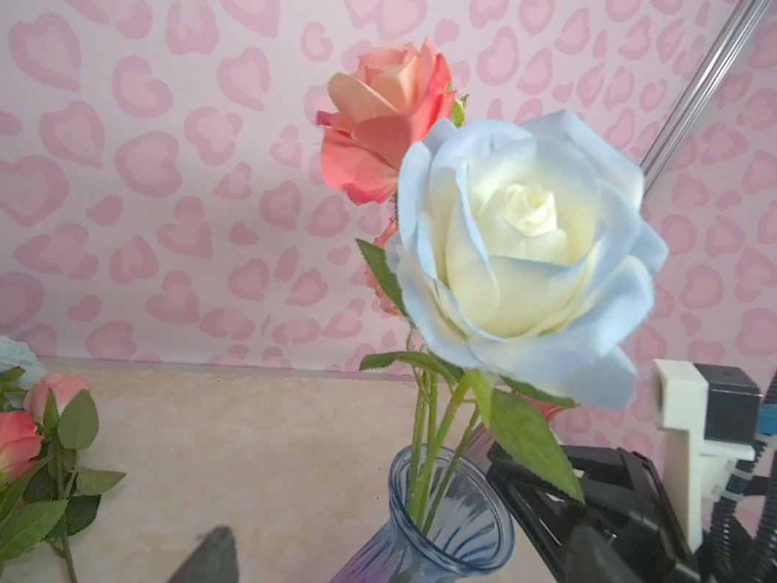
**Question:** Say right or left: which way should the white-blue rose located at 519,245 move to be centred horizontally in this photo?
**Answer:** left

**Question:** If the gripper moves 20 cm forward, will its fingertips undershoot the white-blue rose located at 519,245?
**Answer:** No

